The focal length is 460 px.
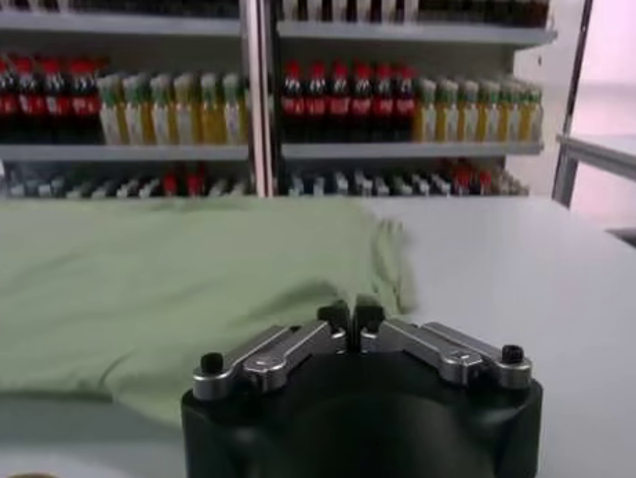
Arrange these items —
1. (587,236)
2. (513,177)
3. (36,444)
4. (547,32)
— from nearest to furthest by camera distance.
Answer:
(36,444) → (587,236) → (547,32) → (513,177)

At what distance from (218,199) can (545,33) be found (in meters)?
1.274

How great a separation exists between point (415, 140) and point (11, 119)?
3.995ft

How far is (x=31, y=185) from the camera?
1.530 meters

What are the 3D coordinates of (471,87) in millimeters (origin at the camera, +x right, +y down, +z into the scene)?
(492, -485, 1429)

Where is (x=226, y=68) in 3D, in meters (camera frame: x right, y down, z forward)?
(-0.320, -0.607, 1.674)

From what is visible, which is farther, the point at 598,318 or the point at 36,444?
the point at 598,318

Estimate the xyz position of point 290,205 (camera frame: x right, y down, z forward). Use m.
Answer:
(-0.037, -0.048, 0.656)

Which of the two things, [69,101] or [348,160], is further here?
[348,160]

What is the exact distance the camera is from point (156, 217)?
62.3 centimetres

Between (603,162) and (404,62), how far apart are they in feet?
2.666

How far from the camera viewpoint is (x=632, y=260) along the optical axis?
485mm

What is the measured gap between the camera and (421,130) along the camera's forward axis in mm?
1471

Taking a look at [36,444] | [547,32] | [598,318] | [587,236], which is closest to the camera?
[36,444]

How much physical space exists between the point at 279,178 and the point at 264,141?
131 mm

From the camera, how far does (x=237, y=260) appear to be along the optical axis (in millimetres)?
495

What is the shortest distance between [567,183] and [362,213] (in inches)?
39.92

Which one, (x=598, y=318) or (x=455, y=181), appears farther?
(x=455, y=181)

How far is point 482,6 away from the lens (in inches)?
54.54

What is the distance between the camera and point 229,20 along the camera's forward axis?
4.450 feet

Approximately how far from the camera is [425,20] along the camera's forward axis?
140.4 cm

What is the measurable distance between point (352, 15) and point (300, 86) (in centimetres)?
26.6

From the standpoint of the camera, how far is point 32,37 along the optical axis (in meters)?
1.616
